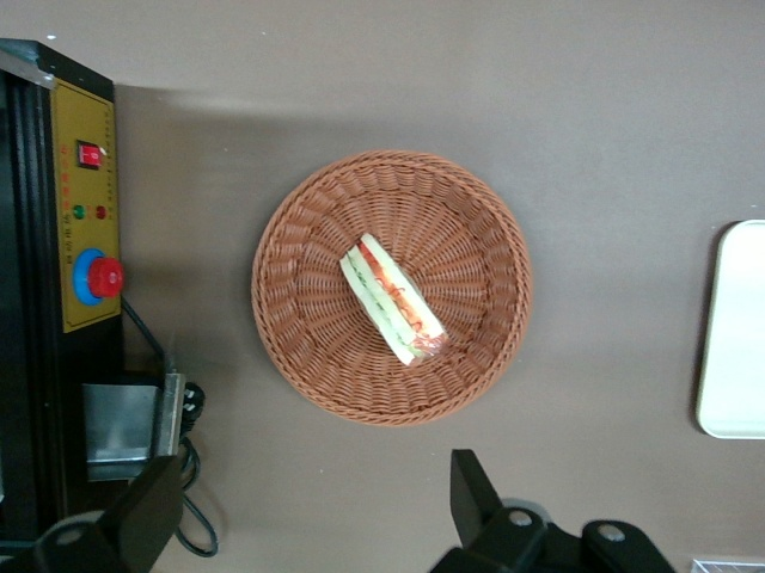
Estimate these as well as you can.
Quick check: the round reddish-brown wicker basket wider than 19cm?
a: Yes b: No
a
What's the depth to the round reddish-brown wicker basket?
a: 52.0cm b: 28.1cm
a
